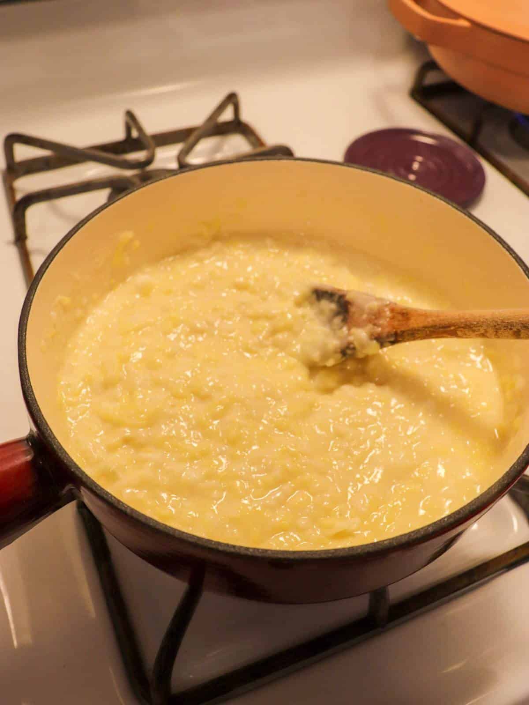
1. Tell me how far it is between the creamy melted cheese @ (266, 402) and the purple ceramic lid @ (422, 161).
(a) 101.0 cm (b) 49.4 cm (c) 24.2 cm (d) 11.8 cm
(c)
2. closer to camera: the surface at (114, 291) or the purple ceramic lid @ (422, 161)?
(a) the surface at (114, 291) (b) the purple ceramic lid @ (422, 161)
(a)
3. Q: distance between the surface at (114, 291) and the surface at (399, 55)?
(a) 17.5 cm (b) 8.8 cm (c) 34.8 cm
(c)
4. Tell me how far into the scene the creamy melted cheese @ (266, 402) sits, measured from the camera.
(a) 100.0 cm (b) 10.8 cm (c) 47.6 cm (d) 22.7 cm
(c)
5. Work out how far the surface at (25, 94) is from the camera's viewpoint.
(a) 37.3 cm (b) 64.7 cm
(b)
